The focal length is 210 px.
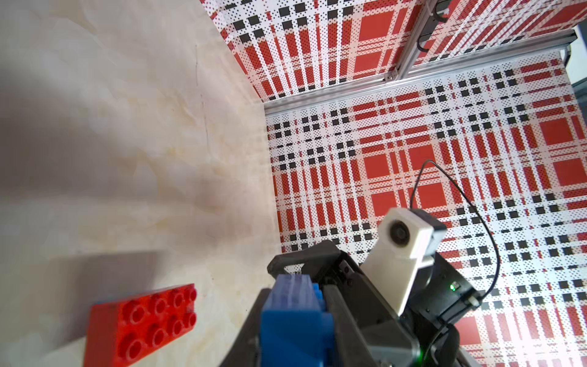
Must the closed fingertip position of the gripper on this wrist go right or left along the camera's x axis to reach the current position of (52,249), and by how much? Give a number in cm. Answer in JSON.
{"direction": "left", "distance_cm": 13.9}

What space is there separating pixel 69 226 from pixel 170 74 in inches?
7.34

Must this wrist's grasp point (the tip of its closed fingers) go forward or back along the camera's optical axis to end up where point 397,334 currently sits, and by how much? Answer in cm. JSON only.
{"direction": "forward", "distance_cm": 5.3}

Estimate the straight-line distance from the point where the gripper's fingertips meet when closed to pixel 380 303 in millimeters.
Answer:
114

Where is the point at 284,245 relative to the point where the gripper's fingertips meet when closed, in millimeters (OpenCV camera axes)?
(-41, 148, 587)

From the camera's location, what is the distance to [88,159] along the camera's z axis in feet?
0.467

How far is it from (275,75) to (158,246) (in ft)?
1.776

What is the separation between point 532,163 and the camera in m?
0.602

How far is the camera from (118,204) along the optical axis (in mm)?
158

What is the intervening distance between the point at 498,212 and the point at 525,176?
0.126 meters

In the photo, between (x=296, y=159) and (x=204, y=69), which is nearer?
(x=204, y=69)

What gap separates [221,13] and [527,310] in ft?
3.365

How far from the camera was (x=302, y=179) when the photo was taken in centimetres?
70.0

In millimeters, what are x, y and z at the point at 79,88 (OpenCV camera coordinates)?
(-152, -61, 144)

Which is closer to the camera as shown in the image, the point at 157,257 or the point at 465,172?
the point at 157,257

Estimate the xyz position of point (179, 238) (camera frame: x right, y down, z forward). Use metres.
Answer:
(-0.122, 0.055, 0.215)

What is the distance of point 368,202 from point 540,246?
471 millimetres

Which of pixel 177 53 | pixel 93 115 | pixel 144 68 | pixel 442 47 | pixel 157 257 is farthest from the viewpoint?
pixel 442 47

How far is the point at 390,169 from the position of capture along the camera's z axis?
65.9 centimetres

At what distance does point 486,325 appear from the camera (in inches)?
22.40

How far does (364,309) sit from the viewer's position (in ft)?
0.588

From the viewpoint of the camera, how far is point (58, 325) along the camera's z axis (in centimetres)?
11.4

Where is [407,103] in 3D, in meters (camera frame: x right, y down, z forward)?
(0.365, -0.240, 0.679)

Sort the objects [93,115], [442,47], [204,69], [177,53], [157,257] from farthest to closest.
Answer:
[442,47] > [204,69] > [177,53] > [157,257] > [93,115]

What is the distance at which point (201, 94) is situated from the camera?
304mm

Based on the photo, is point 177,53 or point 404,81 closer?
point 177,53

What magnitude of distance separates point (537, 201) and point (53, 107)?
964mm
